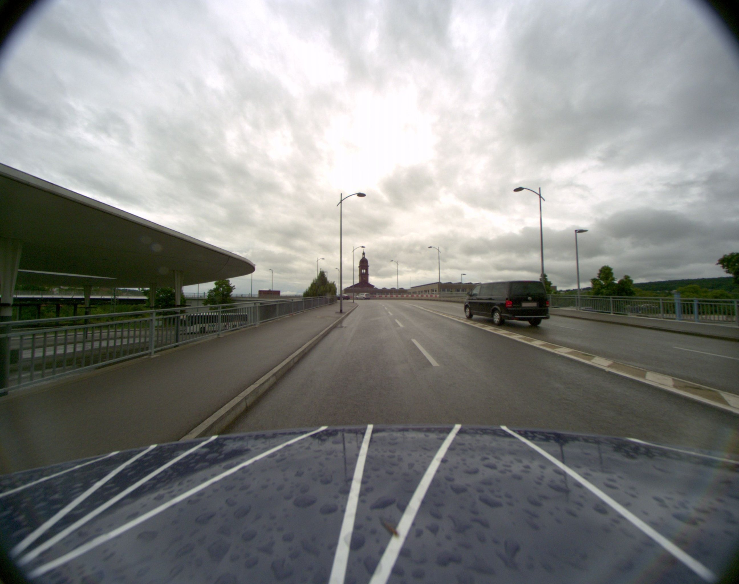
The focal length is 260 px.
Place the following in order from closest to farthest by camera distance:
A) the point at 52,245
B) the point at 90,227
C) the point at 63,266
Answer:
1. the point at 90,227
2. the point at 52,245
3. the point at 63,266

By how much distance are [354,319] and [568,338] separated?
419 inches

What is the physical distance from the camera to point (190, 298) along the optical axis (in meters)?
60.3

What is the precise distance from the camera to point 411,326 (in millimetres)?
12112

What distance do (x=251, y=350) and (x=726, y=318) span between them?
1709 centimetres

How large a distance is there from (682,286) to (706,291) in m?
4.62

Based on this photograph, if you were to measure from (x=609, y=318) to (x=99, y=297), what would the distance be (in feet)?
298

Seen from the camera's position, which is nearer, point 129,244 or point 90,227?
point 90,227

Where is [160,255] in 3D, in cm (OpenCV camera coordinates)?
(-1183, -220, 1461)

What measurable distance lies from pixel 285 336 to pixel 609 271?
19.3m

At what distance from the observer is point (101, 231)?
10.6 metres

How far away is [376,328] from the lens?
11621mm

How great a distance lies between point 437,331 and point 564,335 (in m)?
4.46

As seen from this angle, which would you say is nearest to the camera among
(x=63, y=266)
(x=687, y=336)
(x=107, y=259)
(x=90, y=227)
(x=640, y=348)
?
(x=640, y=348)

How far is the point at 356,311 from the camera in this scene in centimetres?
2241

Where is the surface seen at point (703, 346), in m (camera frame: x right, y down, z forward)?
(9.88, 1.52, 7.71)

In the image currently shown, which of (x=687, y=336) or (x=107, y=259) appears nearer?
(x=687, y=336)

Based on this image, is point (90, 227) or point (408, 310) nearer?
point (90, 227)

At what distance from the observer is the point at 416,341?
8.42 meters

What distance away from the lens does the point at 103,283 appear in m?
31.4

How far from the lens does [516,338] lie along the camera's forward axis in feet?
29.0

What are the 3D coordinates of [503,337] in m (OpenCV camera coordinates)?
(4.34, 1.40, 8.53)

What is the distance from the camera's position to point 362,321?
49.2 feet
